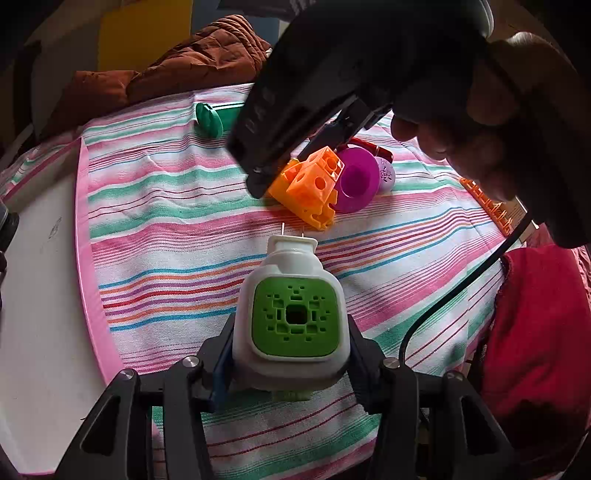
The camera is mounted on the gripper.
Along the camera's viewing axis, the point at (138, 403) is 5.3 cm out.
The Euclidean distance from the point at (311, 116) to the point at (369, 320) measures 12.2 cm.
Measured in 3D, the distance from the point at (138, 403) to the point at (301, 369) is 6.2 cm.
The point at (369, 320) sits 13.8 cm from the camera.
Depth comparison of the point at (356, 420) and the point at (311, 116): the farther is the point at (356, 420).
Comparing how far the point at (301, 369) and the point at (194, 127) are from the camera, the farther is the point at (194, 127).
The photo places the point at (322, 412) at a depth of 10.2 cm.
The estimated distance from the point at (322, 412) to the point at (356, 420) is 2.3 cm.
